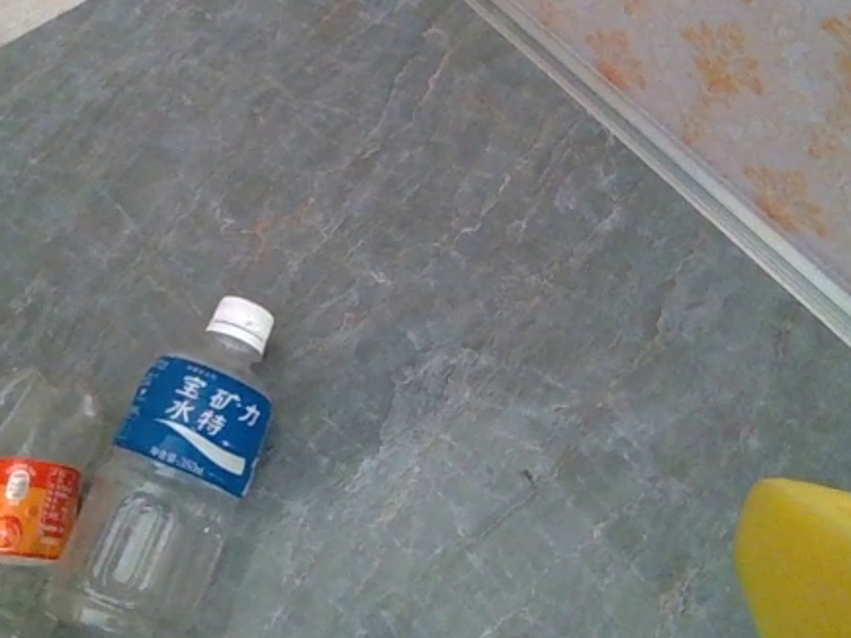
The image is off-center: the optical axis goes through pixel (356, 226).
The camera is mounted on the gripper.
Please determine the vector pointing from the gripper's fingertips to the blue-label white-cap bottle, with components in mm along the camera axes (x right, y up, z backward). [-95, -114, -230]
